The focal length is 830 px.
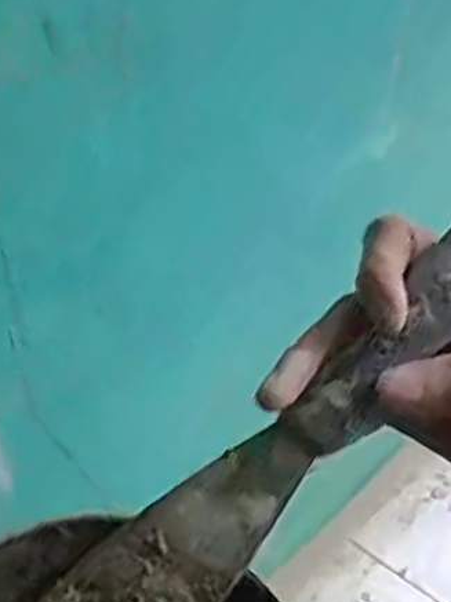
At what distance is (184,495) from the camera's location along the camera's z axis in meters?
0.281

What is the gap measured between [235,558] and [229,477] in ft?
0.088

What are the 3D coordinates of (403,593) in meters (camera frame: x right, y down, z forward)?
(0.249, 0.410, 1.129)

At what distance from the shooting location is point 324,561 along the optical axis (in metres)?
1.159

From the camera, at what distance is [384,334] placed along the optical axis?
0.889 feet

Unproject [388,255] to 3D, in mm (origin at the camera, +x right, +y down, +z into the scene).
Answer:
(55, -15, 279)

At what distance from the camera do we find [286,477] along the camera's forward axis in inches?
10.60

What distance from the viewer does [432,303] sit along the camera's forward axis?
27.3 cm

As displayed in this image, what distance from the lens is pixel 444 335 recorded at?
27.2 centimetres

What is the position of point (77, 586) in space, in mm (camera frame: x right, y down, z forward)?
(-51, 98, 279)

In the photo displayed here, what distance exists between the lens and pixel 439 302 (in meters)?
0.272

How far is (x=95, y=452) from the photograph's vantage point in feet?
2.254

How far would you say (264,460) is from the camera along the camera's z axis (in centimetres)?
27.3
